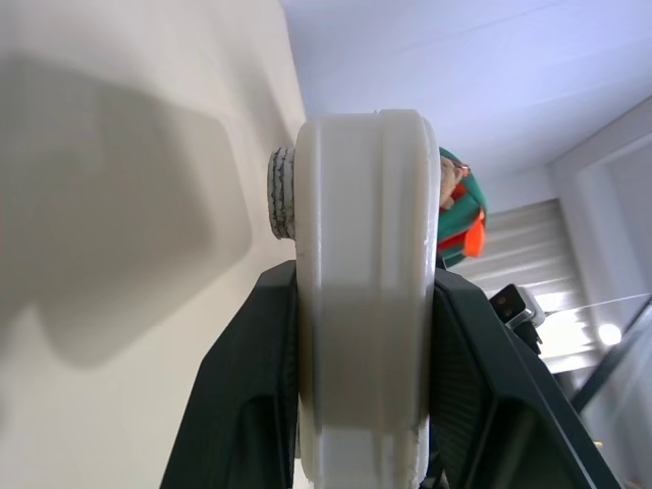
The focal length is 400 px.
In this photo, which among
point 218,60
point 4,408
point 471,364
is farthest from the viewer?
point 218,60

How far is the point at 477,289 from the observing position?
74 mm

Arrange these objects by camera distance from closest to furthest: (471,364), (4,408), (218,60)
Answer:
(471,364), (4,408), (218,60)

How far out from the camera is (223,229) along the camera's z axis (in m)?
0.236

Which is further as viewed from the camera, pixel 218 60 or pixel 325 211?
pixel 218 60

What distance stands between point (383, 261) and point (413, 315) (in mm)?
11

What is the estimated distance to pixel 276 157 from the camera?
84 mm

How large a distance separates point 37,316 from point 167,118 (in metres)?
0.121

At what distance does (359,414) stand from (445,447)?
1.6 cm

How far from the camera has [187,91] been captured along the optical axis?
8.77 inches

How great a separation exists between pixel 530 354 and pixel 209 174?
0.663 ft

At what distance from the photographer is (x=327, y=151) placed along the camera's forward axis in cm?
7.2

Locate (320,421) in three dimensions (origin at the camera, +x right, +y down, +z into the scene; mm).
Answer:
(-1, 34, 77)

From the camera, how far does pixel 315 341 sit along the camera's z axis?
0.074 m

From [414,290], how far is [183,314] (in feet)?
0.445

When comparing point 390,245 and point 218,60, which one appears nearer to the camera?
point 390,245

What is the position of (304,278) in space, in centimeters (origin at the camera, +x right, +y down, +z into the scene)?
(-0.4, 0.6, 7.4)

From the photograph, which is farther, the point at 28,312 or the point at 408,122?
the point at 28,312

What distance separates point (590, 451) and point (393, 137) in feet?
0.181

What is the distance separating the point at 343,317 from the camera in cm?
7.3

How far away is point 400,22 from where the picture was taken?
834 mm

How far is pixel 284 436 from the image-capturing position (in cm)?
6.1

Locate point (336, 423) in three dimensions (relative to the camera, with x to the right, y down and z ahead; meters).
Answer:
(0.002, 0.034, 0.076)
